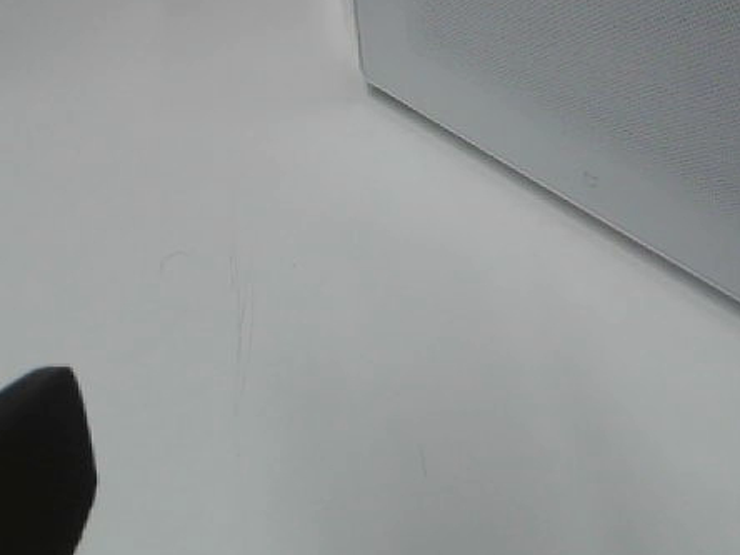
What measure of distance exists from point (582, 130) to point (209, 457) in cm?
23.9

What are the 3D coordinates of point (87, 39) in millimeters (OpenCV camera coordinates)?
(-202, -171, 596)

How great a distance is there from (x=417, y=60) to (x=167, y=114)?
0.565 ft

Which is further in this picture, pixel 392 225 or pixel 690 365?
pixel 392 225

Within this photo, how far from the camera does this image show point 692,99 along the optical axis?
1.101 feet

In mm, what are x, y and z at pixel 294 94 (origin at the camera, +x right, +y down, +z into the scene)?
(-51, -122, 545)

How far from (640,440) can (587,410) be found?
27 mm

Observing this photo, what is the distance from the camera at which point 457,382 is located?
40.7cm

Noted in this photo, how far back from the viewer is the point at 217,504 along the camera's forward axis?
0.382m

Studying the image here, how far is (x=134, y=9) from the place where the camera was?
614mm

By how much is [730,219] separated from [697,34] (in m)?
0.095

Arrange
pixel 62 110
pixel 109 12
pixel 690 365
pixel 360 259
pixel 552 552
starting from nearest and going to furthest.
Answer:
1. pixel 552 552
2. pixel 690 365
3. pixel 360 259
4. pixel 62 110
5. pixel 109 12

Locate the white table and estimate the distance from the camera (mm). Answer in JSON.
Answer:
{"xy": [229, 262], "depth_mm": 464}

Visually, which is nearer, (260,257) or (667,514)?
(667,514)

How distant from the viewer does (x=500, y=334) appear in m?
0.421

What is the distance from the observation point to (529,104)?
424mm

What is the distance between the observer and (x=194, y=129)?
0.531 m

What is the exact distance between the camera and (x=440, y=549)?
361mm
